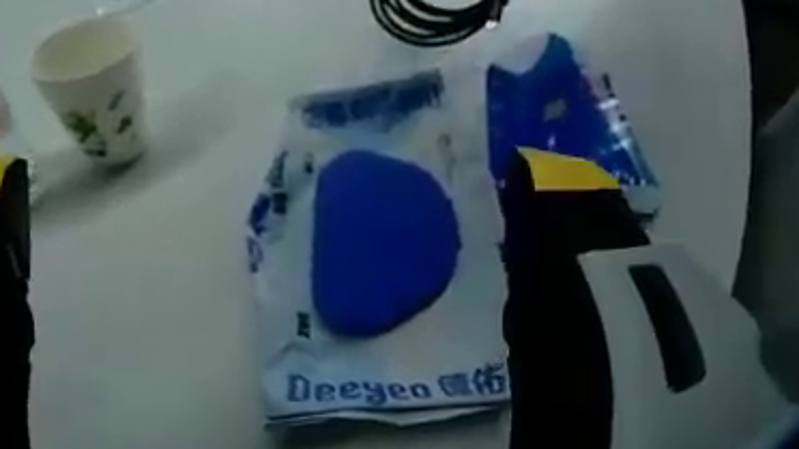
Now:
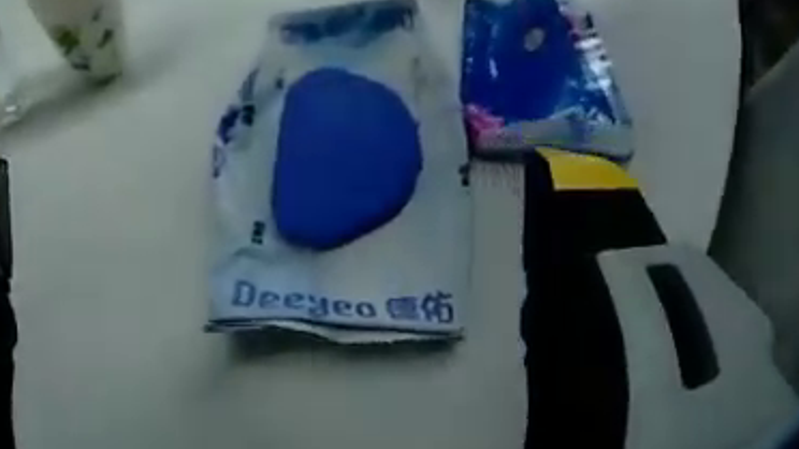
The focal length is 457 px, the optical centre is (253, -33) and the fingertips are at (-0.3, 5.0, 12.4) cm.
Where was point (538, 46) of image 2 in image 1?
[561, 113]
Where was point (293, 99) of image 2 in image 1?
[324, 184]
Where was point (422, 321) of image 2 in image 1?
[474, 394]
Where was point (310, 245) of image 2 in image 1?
[357, 334]
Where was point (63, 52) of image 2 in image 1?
[78, 139]
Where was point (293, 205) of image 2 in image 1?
[335, 292]
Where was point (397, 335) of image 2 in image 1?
[452, 411]
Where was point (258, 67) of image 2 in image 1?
[285, 151]
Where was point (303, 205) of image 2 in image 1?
[346, 292]
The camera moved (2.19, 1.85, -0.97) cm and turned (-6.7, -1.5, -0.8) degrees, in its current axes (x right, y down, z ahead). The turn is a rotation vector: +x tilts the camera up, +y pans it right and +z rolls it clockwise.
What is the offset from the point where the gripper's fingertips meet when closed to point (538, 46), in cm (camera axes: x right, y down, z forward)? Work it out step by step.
In image 1: (561, 113)
Lens distortion: too large to triangulate
Estimated depth ~ 24.2 cm
Right of the camera ~ 17.7 cm
Down from the camera ~ 4.9 cm
From the fingertips = (right, down, depth) - fingertips = (17.7, 4.9, 24.2) - (-0.3, 5.0, 12.4) = (18.0, -0.1, 11.8) cm
Between the fingers? no
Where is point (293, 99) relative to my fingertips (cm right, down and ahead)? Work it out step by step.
In image 1: (324, 184)
Lens distortion: too large to triangulate
Estimated depth ~ 25.1 cm
Right of the camera ~ 2.2 cm
Down from the camera ~ 7.5 cm
From the fingertips = (right, down, depth) - fingertips = (2.2, 7.5, 25.1) - (-0.3, 5.0, 12.4) = (2.5, 2.5, 12.7) cm
Between the fingers? no
